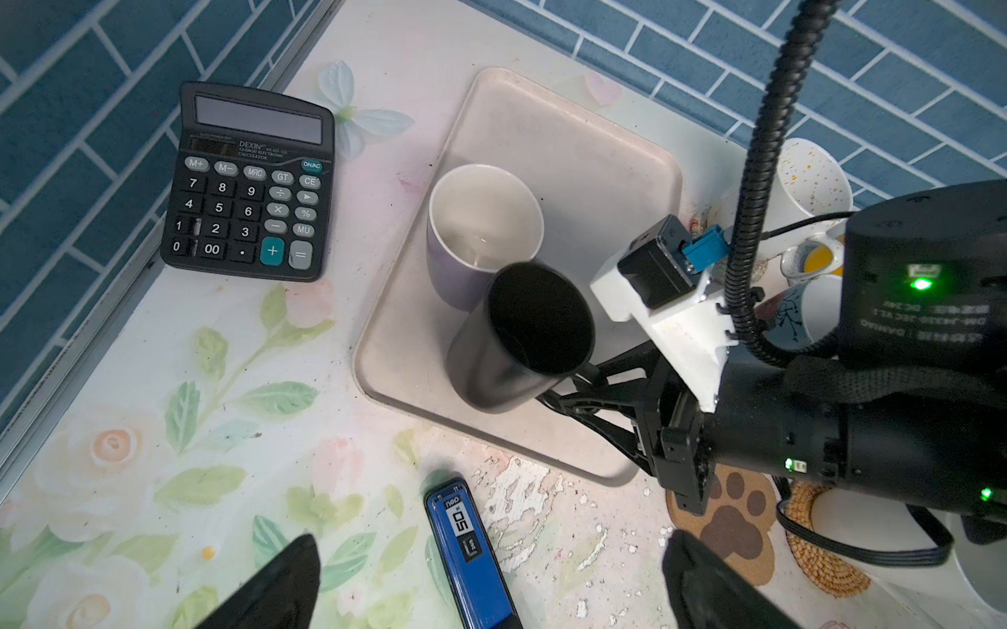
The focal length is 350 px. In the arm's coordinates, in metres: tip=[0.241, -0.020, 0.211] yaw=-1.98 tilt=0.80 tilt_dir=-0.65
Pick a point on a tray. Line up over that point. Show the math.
Tray: at (571, 162)
Going straight down, the gripper lands at: (424, 489)
Gap right in the picture ~ 0.152 m
Gap up in the picture ~ 0.330 m
Picture right, in the arm's axes = (cos(yaw), sin(yaw)) = (cos(-1.98), sin(-1.98)) = (-0.398, -0.917)
Picture up, in the arm's axes = (-sin(yaw), cos(yaw)) = (0.917, -0.398)
Move = gap right * picture right + gap up * picture up = 0.152 * (-0.398, -0.917) + 0.330 * (0.917, -0.398) = (0.242, -0.271) m
Goal = tip + move = (0.241, -0.020) + (0.242, -0.271) = (0.483, -0.291) m
Length of the move = sqrt(0.242**2 + (-0.271)**2) = 0.363 m
Lined up already (within 0.02 m)? 0.363 >= 0.02, so no
